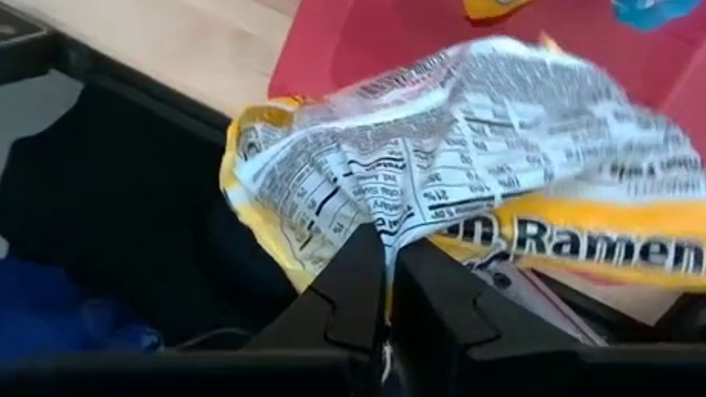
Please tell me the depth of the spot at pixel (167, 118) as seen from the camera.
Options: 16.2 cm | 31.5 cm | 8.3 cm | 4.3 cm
31.5 cm

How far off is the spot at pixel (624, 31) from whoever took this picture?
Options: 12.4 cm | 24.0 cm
24.0 cm

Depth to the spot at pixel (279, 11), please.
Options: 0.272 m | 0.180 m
0.272 m

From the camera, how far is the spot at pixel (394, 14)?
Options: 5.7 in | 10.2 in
10.2 in

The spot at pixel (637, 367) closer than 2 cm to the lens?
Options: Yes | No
No

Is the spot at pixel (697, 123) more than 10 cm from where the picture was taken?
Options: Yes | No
Yes

